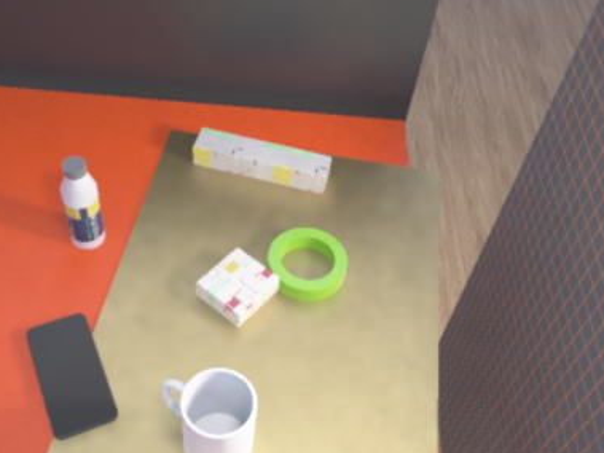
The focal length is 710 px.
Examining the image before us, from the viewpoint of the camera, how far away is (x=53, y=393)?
82.4cm

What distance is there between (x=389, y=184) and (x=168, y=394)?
0.505 metres

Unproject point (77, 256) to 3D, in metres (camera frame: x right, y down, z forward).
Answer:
(-0.313, 0.041, 0.970)

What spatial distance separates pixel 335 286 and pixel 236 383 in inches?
9.43

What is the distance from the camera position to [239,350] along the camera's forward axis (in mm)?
898

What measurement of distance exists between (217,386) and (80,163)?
1.101 feet

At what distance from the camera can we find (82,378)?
840mm

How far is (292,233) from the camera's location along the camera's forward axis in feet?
3.284

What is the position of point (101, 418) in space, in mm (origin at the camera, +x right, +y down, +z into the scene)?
(-233, 223, 810)

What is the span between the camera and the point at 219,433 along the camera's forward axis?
819 millimetres

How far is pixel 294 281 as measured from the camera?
947 millimetres

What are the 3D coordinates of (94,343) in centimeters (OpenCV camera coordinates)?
(-25.9, 14.7, 87.3)

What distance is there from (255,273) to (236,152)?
0.224 m

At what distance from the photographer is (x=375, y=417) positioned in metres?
0.858

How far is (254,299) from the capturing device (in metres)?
0.916

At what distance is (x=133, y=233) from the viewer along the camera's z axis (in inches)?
39.46

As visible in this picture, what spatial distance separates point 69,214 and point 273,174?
31.3 centimetres
